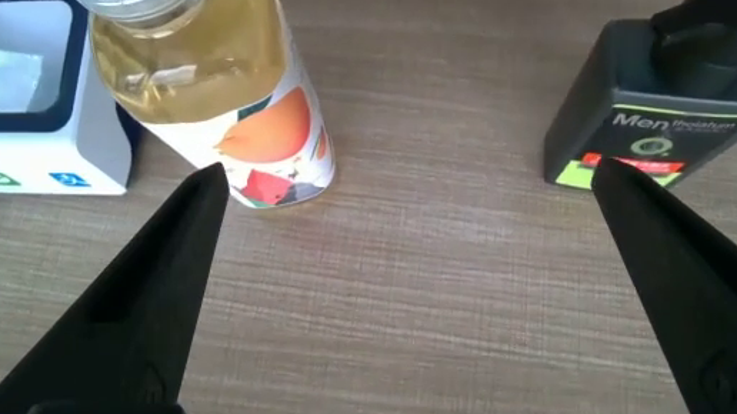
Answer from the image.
What's the z-distance of the yellow drink bottle at 224,73 from the camera?
Answer: 141 mm
Has the white barcode scanner at 9,87 got more than 400 mm of space between it and the camera? Write 1 for yes and 0 for no.
Answer: 0
Camera-to-black bottle at 672,80 range?
Answer: 162 mm
Give me the depth of point 183,267.
Answer: 90 mm
In this picture, how far from the camera is point 43,39?
Answer: 249 mm
